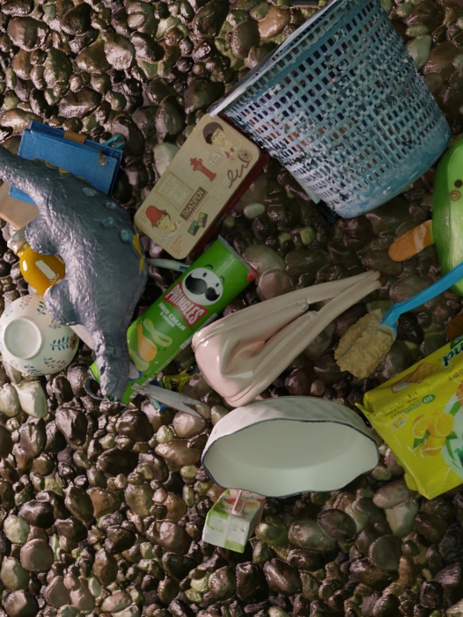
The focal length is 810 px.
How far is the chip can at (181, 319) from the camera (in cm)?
100.1
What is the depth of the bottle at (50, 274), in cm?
104.5
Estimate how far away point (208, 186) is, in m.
0.96
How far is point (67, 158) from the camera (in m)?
1.02
